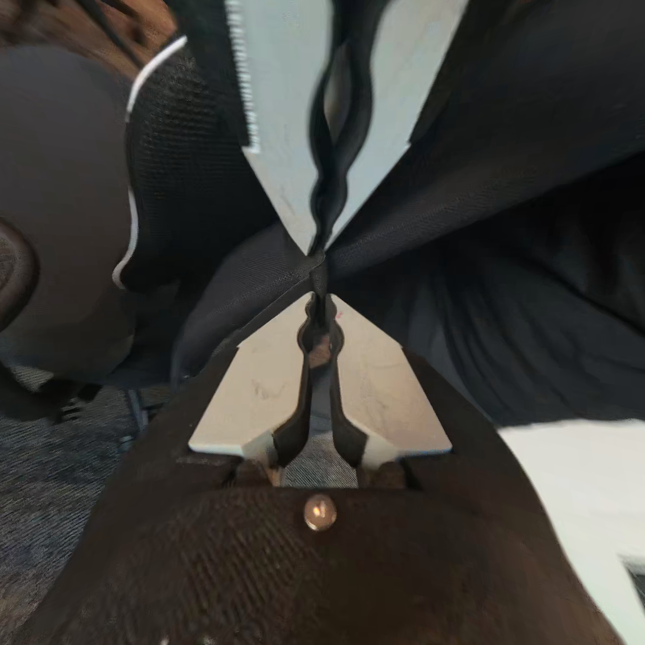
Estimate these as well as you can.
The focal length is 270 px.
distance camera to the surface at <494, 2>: 2.7 inches.
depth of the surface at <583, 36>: 4.2 inches.
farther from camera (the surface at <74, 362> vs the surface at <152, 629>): The surface at <74, 362>.
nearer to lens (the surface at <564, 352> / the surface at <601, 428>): The surface at <564, 352>.
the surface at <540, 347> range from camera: 9.6 inches.
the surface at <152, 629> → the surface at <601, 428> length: 61.1 inches.
